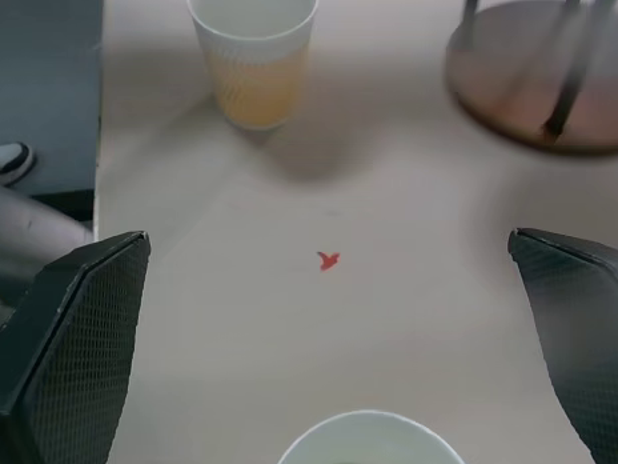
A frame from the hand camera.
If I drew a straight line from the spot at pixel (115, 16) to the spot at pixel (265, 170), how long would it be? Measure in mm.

roughly 184 millimetres

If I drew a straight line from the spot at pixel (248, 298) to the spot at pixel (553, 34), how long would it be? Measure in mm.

roughly 298 millimetres

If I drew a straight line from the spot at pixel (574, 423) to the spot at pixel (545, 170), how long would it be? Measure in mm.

roughly 280 millimetres

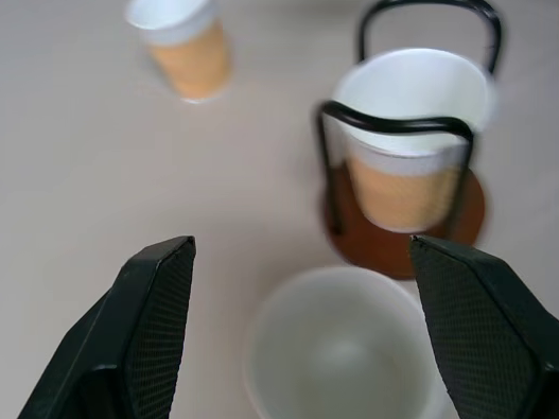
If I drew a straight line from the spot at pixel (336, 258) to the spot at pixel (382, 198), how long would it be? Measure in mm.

roughly 58 millimetres

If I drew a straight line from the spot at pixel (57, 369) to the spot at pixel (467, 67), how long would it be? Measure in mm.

roughly 221 millimetres

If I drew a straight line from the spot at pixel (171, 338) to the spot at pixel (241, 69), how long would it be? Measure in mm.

roughly 358 millimetres

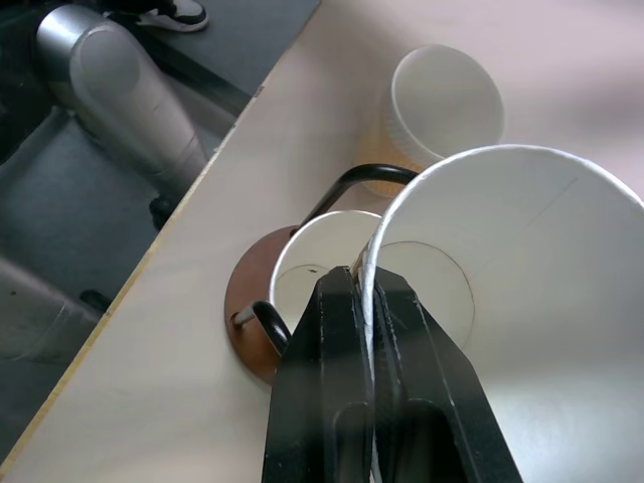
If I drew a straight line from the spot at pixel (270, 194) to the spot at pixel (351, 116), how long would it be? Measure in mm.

roughly 93 millimetres

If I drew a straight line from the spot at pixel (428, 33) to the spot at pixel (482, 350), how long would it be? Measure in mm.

roughly 310 millimetres

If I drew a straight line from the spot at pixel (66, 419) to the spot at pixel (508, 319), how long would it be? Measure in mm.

roughly 224 millimetres

